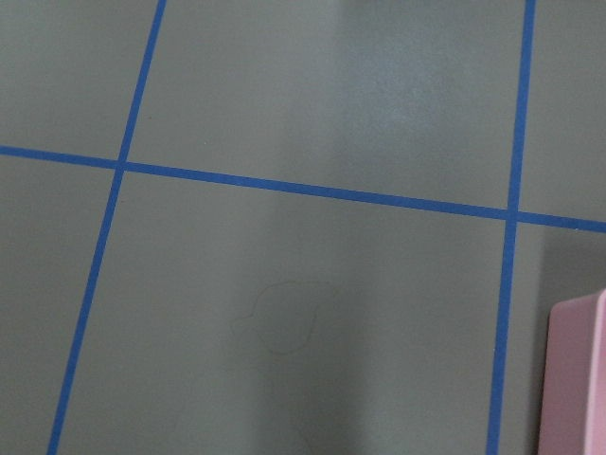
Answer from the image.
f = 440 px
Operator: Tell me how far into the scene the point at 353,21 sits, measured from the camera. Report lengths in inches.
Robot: In camera coordinates, the point at 353,21 has a depth of 18.5 inches.
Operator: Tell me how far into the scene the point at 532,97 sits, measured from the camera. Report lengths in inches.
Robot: In camera coordinates, the point at 532,97 has a depth of 17.0 inches.
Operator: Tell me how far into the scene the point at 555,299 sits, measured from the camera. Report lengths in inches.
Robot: In camera coordinates, the point at 555,299 has a depth of 15.6 inches.
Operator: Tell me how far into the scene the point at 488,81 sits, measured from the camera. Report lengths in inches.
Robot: In camera coordinates, the point at 488,81 has a depth of 17.3 inches.
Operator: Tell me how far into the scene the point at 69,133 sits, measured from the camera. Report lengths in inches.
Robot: In camera coordinates, the point at 69,133 has a depth of 19.1 inches.
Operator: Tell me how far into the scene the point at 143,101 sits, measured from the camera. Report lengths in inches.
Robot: In camera coordinates, the point at 143,101 has a depth of 19.0 inches.
